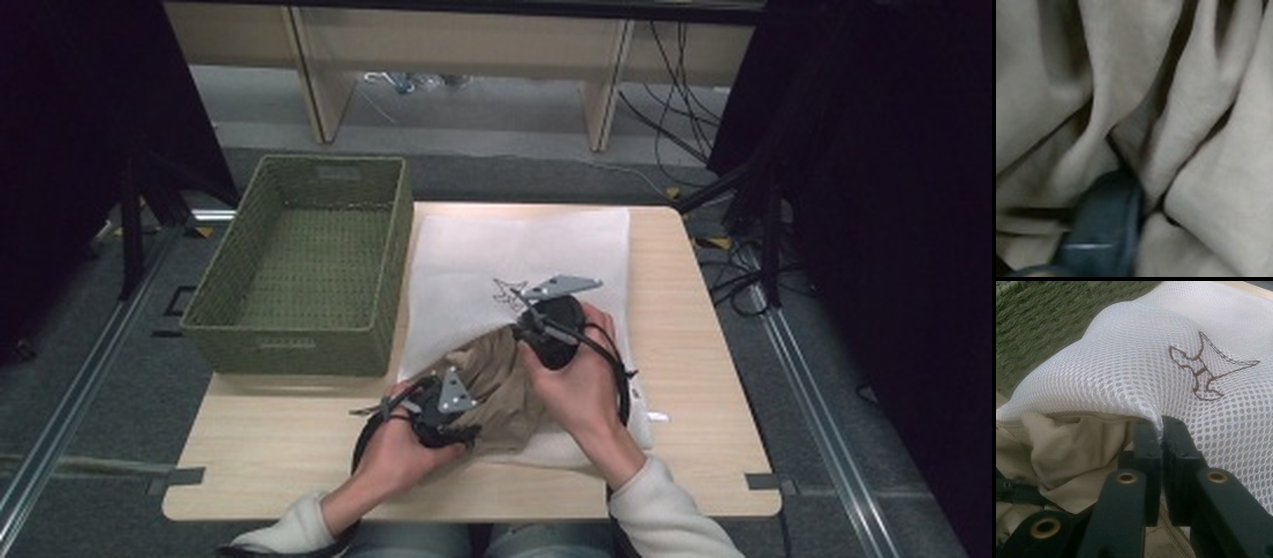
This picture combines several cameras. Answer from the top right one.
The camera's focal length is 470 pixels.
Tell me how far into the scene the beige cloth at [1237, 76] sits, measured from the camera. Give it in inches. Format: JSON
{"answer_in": 3.3}

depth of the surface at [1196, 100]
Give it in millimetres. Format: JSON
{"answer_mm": 84}

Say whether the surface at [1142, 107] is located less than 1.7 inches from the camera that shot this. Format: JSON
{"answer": false}

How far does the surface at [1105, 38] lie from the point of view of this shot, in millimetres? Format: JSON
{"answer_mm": 79}

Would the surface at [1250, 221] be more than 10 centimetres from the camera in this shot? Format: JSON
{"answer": false}

